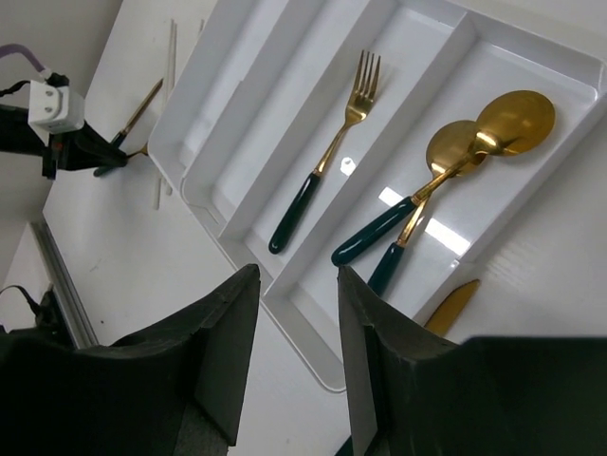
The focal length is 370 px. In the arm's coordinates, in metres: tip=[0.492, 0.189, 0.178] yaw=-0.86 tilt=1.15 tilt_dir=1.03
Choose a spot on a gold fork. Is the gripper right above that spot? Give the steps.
Gold fork: at (361, 100)
Where the gripper would land: (423, 282)
Gap right in the image ≈ -0.043 m
Gap up in the image ≈ 0.153 m
Image right, in the arm's axes = (cos(yaw), sin(yaw)) = (cos(-0.86), sin(-0.86)) = (0.652, -0.758)
Image up, in the arm's axes = (-sin(yaw), cos(yaw)) = (0.758, 0.652)
Move = gap right · image right + gap up · image up = -0.043 · (0.652, -0.758) + 0.153 · (0.758, 0.652) = (0.088, 0.132) m
Target = tip + move = (0.492, 0.189) + (0.088, 0.132) = (0.580, 0.321) m
Distance to move = √(0.088² + 0.132²) = 0.159 m
Lined up (within 0.02 m)? 0.159 ≥ 0.02, so no
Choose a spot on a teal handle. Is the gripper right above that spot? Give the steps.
Teal handle: at (380, 279)
Where the gripper would land: (423, 282)
Gap right in the image ≈ -0.029 m
Gap up in the image ≈ 0.002 m
Image right, in the arm's axes = (cos(yaw), sin(yaw)) = (cos(-0.86), sin(-0.86)) = (0.652, -0.758)
Image up, in the arm's axes = (-sin(yaw), cos(yaw)) = (0.758, 0.652)
Move = gap right · image right + gap up · image up = -0.029 · (0.652, -0.758) + 0.002 · (0.758, 0.652) = (-0.017, 0.023) m
Target = tip + move = (0.492, 0.189) + (-0.017, 0.023) = (0.475, 0.212) m
Distance to move = √((-0.017)² + 0.023²) = 0.029 m
Lined up (within 0.02 m)? 0.029 ≥ 0.02, so no
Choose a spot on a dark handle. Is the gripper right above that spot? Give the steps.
Dark handle: at (287, 225)
Where the gripper would land: (423, 282)
Gap right in the image ≈ -0.120 m
Gap up in the image ≈ 0.053 m
Image right, in the arm's axes = (cos(yaw), sin(yaw)) = (cos(-0.86), sin(-0.86)) = (0.652, -0.758)
Image up, in the arm's axes = (-sin(yaw), cos(yaw)) = (0.758, 0.652)
Move = gap right · image right + gap up · image up = -0.120 · (0.652, -0.758) + 0.053 · (0.758, 0.652) = (-0.038, 0.126) m
Target = tip + move = (0.492, 0.189) + (-0.038, 0.126) = (0.454, 0.315) m
Distance to move = √((-0.038)² + 0.126²) = 0.132 m
Lined up (within 0.02 m)? 0.132 ≥ 0.02, so no
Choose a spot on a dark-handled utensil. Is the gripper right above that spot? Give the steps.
Dark-handled utensil: at (515, 123)
Where the gripper would land: (423, 282)
Gap right in the image ≈ 0.070 m
Gap up in the image ≈ 0.097 m
Image right, in the arm's axes = (cos(yaw), sin(yaw)) = (cos(-0.86), sin(-0.86)) = (0.652, -0.758)
Image up, in the arm's axes = (-sin(yaw), cos(yaw)) = (0.758, 0.652)
Move = gap right · image right + gap up · image up = 0.070 · (0.652, -0.758) + 0.097 · (0.758, 0.652) = (0.119, 0.010) m
Target = tip + move = (0.492, 0.189) + (0.119, 0.010) = (0.611, 0.199) m
Distance to move = √(0.119² + 0.010²) = 0.119 m
Lined up (within 0.02 m)? 0.119 ≥ 0.02, so no
